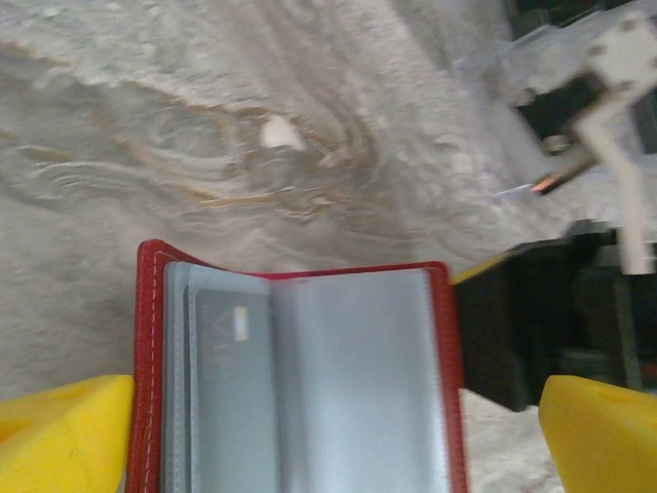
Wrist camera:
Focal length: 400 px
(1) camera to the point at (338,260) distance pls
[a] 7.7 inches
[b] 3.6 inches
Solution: a
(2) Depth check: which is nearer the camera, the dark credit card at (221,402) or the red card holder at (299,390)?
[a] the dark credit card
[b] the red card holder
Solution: a
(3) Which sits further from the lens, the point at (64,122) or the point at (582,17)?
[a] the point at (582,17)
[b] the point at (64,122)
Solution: a
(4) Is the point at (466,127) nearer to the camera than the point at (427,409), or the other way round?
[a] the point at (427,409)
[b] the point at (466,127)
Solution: a
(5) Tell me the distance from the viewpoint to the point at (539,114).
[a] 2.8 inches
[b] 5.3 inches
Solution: b
